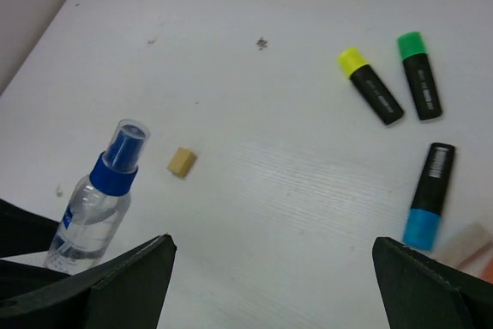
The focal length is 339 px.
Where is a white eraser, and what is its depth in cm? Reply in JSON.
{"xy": [467, 242], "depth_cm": 28.5}
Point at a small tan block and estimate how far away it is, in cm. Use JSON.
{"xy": [182, 160], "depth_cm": 41.4}
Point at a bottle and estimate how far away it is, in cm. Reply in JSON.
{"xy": [95, 202], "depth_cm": 19.1}
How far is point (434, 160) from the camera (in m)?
0.317
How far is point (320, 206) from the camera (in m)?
0.350
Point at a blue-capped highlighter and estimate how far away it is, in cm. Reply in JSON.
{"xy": [429, 197], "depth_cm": 30.5}
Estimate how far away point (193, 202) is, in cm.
40.2
